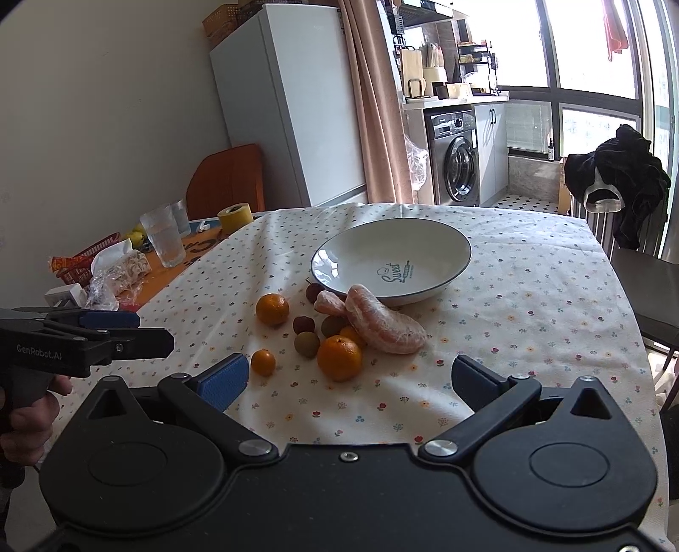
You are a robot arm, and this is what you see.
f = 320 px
From this vantage point, how far off is the point at <576, 216>? (Unit: centimeters)
102

From this vantage point, how far off is the point at <426, 435>? (Unit: centimeters)
22

From this vantage point, how far off is the point at <581, 96>? (Unit: centimeters)
169

From this vantage point, how far off is the point at <430, 332>? (Unit: centimeters)
32

From this vantage point, how far off is the point at <300, 237>? (Unit: centimeters)
59

From this vantage point, how far off is the point at <298, 147>? (Unit: centimeters)
111

Is the point at <363, 97> more than 200cm from where the picture was taken?
No.

How far are the point at <298, 147> and the point at <300, 237> from each other? (Unit: centimeters)
67

